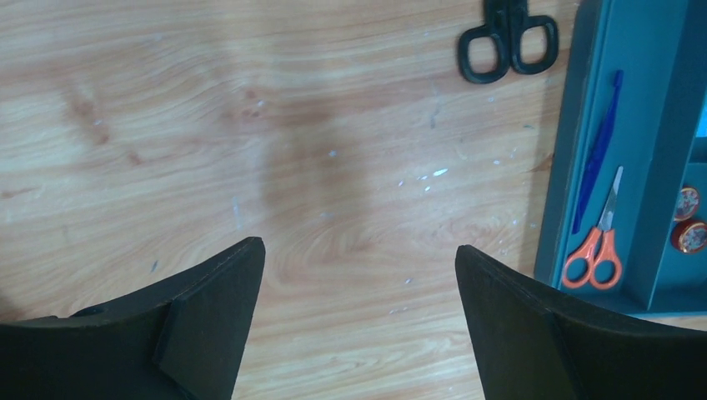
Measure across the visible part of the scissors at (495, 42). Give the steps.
True size ≈ 6.2 cm
Endpoints: (458, 42), (558, 42)
Size in pixels = 558 - 458 = 100 px
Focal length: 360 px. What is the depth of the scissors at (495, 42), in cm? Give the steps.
Depth = focal length · true size / size in pixels = 360 · 6.2 / 100 = 22.3 cm
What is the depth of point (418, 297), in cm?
25.6
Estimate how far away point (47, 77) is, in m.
0.194
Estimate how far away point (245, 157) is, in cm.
21.7
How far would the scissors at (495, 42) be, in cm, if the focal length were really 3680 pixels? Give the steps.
Depth = focal length · true size / size in pixels = 3680 · 6.2 / 100 = 228.2 cm
